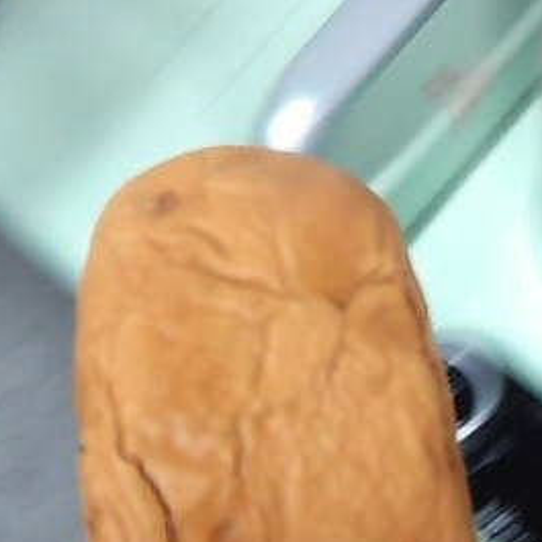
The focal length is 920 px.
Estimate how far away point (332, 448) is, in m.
0.102
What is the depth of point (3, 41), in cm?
34.3
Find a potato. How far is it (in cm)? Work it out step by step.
Location: (275, 485)
Edge pixels: (87, 522), (463, 464)
Apparent span = sqrt((463 - 87)**2 + (522 - 464)**2) = 380 px
Real span ~ 4.4 cm
Depth = focal length * real span / apparent span = 920 * 4.4 / 380 = 10.7 cm
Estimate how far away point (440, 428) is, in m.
0.109
